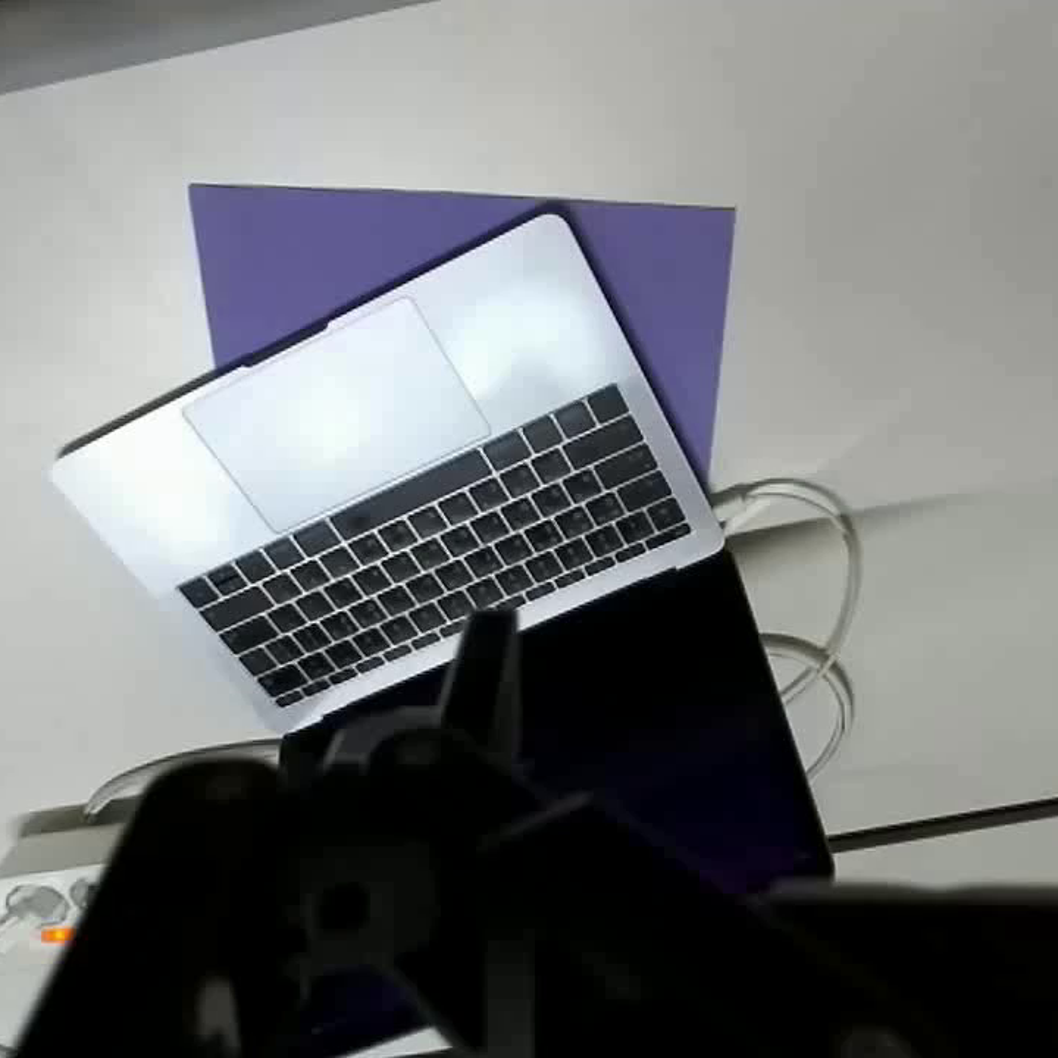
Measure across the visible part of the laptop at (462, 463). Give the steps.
True size ≈ 30.7 cm
Endpoints: (163, 612), (644, 374)
Size in the image = √((644 − 163)² + (612 − 374)²) = 537 px
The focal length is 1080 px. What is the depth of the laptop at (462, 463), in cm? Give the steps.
Depth = focal length × true size / size in the image = 1080 × 30.7 / 537 = 61.7 cm
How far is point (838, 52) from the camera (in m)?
0.49
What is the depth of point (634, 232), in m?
0.53
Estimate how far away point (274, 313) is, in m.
0.54
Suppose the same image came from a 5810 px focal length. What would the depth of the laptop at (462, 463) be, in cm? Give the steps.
Depth = focal length × true size / size in the image = 5810 × 30.7 / 537 = 332.2 cm
